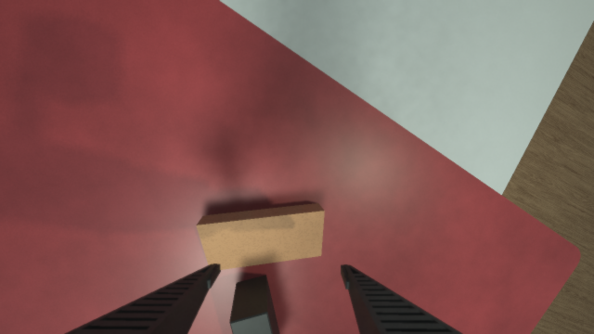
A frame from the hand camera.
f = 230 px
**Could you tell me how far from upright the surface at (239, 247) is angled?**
about 68°

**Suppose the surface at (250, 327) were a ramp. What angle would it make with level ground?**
about 0°

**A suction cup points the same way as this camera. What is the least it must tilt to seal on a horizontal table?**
about 12°

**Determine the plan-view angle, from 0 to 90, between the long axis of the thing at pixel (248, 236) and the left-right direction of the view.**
about 4°

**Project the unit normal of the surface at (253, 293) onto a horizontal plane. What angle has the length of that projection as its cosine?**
about 0°

